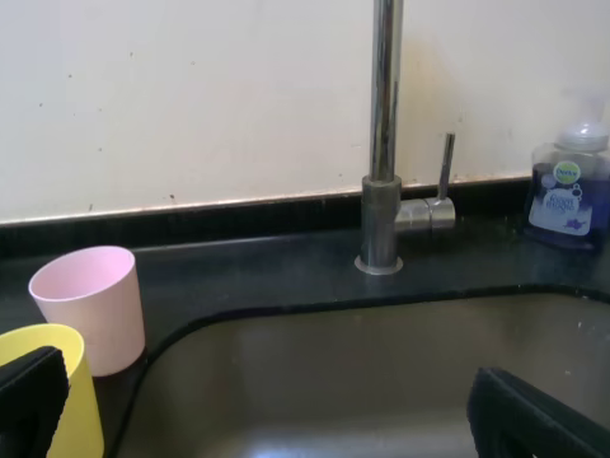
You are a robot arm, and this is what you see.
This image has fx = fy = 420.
Q: Would a hand coming straight in from the left edge of the frame pass the pink cup's horizontal position before reaching the soap bottle at 578,167's?
A: yes
Q: If you read the photo like a line of English text, does the soap bottle at 578,167 come before or after the middle?
A: after
Q: Seen from the camera, in which direction would pushing the faucet sideways first bring it nearer to the pink cup: left or right?
A: left
Q: Sorting by position in the frame with the lowest in the image listed first, which of the faucet or the pink cup comes first?
A: the pink cup
